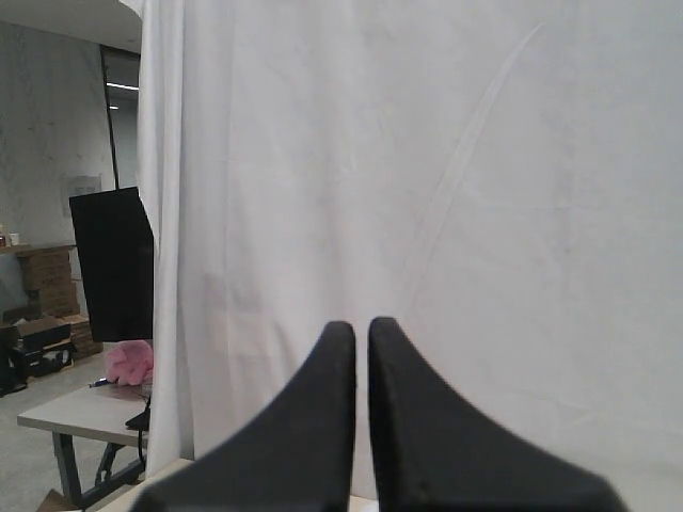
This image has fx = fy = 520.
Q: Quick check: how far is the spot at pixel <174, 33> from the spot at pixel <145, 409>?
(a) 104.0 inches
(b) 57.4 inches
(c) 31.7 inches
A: (c) 31.7 inches
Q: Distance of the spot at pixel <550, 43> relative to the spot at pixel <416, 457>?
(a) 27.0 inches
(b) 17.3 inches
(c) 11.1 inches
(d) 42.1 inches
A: (a) 27.0 inches
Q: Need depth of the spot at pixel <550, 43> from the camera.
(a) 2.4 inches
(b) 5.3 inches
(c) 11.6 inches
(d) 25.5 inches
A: (d) 25.5 inches
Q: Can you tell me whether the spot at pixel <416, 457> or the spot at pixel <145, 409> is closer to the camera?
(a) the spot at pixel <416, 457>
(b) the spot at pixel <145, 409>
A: (a) the spot at pixel <416, 457>
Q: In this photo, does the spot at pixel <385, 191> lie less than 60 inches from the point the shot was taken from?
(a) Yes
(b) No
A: (a) Yes
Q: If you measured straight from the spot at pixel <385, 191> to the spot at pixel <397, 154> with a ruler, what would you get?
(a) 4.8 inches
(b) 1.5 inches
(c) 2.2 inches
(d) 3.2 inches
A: (c) 2.2 inches
